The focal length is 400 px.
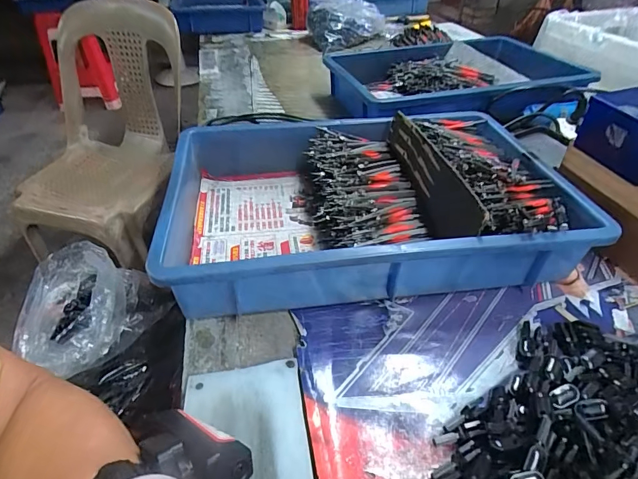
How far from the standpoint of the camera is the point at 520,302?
16.34 inches

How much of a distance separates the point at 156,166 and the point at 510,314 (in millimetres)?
1009

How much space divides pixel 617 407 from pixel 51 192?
120.0 centimetres

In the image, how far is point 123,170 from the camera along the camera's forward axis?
112.8 cm

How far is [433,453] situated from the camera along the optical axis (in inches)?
11.73

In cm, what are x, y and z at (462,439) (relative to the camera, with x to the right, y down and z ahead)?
(10.6, 14.8, 30.1)

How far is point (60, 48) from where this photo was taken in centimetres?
117.3

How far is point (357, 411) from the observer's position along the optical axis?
0.32 m

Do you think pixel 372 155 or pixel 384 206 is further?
pixel 372 155

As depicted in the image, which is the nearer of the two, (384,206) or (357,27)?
(384,206)

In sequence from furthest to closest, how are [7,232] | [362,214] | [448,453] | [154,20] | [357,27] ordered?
[7,232]
[357,27]
[154,20]
[362,214]
[448,453]

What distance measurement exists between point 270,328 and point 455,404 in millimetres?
175

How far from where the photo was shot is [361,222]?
42.2 centimetres

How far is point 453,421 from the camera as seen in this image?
31.4 cm

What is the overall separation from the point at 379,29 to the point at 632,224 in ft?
3.28

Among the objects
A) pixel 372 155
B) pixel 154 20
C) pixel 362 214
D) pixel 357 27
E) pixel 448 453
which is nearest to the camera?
pixel 448 453

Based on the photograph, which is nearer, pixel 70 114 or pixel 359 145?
pixel 359 145

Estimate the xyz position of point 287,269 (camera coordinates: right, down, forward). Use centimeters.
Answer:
(-2.7, 2.6, 34.6)

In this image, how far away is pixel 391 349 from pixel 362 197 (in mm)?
166

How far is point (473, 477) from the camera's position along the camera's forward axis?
10.86 inches

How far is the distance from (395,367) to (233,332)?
15.3 cm

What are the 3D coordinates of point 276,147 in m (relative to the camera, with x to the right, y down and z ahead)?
(-0.061, -0.131, 0.566)

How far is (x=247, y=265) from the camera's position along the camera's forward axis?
1.104ft
